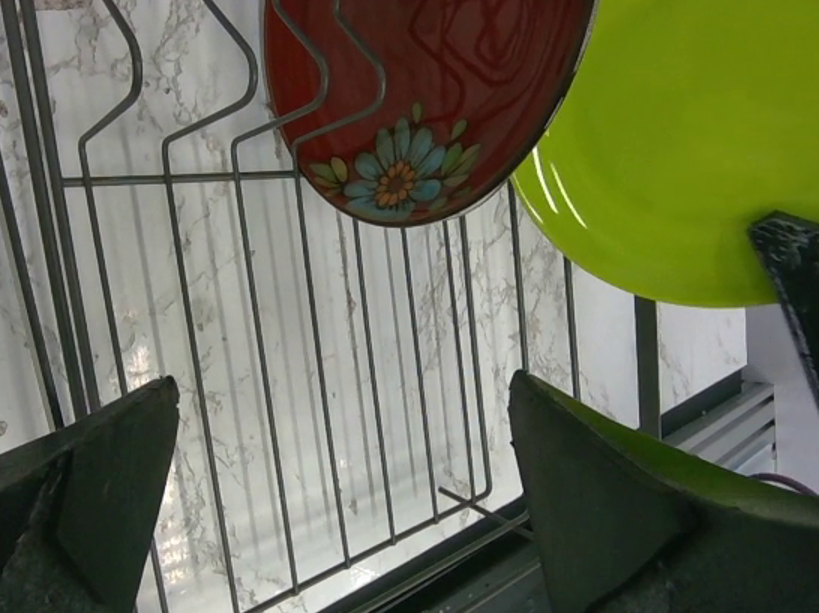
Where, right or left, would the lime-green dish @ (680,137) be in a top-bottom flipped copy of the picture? right
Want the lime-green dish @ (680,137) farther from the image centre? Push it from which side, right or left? left
